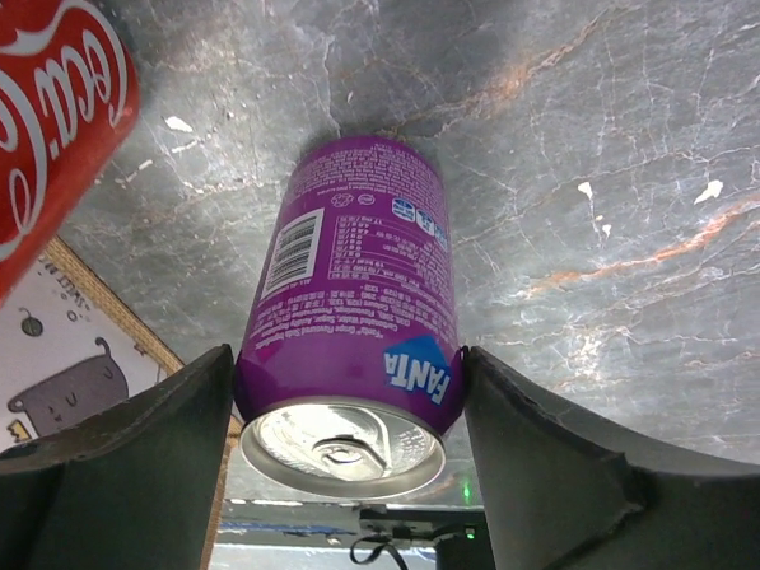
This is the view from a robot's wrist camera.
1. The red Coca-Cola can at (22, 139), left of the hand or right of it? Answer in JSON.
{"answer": "left"}
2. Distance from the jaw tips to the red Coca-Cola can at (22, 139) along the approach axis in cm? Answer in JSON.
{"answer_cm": 2.5}
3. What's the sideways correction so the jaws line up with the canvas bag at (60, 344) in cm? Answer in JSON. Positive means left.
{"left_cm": 13.7}
